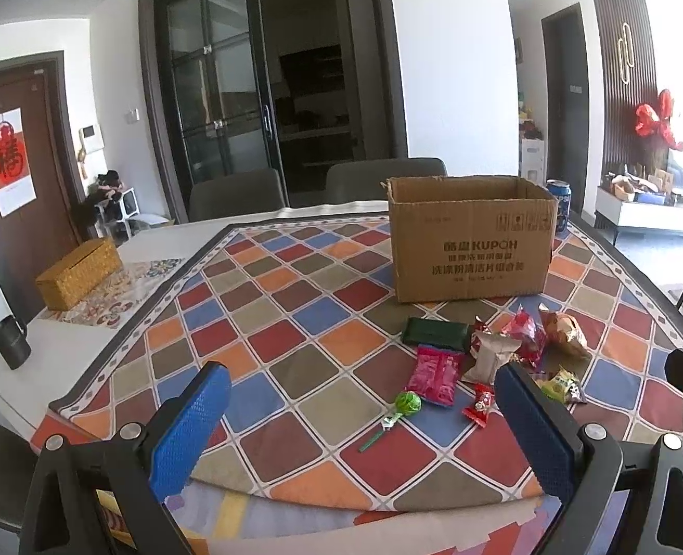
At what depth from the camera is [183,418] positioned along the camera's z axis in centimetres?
7.6

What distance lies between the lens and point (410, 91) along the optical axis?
4.420ft

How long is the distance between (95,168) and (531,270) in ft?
8.392

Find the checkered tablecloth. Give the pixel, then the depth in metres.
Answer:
[283,336], 0.435 metres

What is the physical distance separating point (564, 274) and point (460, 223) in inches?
9.93

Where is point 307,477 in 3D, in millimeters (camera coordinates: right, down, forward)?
(-34, 180, 247)

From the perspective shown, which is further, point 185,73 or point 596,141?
point 596,141

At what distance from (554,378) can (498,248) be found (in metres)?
0.189

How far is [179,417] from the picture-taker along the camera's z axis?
2.95 inches

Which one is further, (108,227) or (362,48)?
(108,227)

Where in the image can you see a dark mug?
(11, 349)

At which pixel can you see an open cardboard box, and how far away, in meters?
(471, 253), 0.395 meters

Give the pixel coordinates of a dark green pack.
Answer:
(434,332)

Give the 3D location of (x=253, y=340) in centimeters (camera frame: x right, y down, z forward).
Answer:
(-12.5, 8.9, 43.4)

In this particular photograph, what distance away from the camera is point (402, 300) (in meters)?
0.449

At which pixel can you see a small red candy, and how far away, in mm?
(479, 404), 271 mm

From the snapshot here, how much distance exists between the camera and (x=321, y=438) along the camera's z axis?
0.938 ft

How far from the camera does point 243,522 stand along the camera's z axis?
0.683 ft

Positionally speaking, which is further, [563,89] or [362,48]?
[563,89]

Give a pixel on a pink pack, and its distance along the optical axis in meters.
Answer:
(437, 380), 0.309 meters

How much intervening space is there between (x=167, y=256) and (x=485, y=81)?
1564 millimetres

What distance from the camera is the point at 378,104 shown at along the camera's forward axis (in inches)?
61.08

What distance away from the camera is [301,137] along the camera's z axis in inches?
131.07
